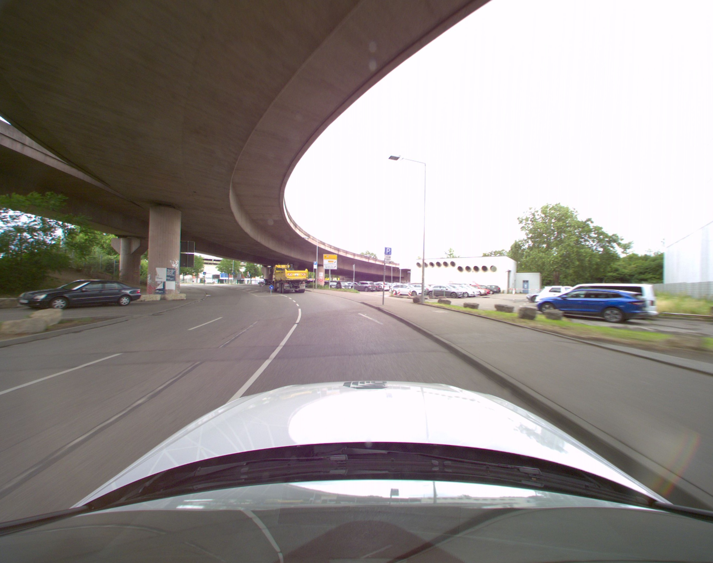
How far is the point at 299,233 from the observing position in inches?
1511

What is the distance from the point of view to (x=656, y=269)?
5728cm

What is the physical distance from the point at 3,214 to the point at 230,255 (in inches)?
1409

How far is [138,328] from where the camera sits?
9449 millimetres

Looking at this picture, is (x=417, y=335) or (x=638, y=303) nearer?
(x=417, y=335)

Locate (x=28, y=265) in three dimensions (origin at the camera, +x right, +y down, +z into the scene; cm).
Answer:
(-2122, -91, 1700)

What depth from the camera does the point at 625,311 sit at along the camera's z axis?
12.6 metres

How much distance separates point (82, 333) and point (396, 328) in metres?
10.2

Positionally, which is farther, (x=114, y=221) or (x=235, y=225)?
(x=114, y=221)

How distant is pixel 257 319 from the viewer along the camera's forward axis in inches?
434

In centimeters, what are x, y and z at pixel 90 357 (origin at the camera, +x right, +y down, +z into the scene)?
(-589, 167, 580)

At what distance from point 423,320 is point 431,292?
74.0 feet

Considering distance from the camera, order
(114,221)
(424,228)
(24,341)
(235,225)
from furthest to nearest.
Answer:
(114,221), (235,225), (424,228), (24,341)

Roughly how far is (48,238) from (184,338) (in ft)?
60.6

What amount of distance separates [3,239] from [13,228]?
823 millimetres

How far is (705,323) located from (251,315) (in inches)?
890

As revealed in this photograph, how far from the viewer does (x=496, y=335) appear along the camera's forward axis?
659 cm

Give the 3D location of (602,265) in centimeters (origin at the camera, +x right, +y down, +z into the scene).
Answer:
(4434, -259, 4911)

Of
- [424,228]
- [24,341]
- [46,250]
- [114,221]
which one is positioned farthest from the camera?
[114,221]

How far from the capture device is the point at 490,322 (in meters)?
8.57

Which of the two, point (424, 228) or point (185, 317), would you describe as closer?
point (185, 317)

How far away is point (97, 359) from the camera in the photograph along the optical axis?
18.2 ft

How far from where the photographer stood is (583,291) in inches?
557
